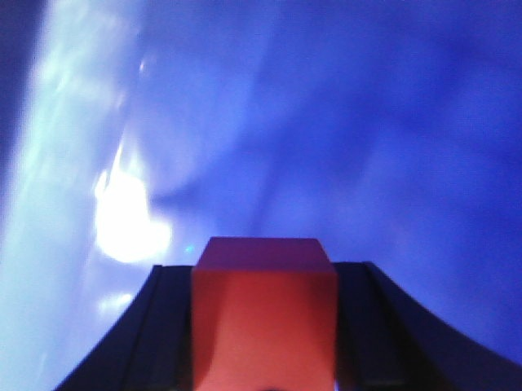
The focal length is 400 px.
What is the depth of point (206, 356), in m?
0.093
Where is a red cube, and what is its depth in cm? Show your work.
Pixel: (265, 327)
Opposite edges: (192, 314), (337, 314)
Apparent size = 337 - 192 = 145 px
Physical size ≈ 3.3 cm
Distance = focal length · physical size / apparent size = 400 · 3.3 / 145 = 9.1 cm
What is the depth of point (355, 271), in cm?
10.8
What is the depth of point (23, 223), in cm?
16.7
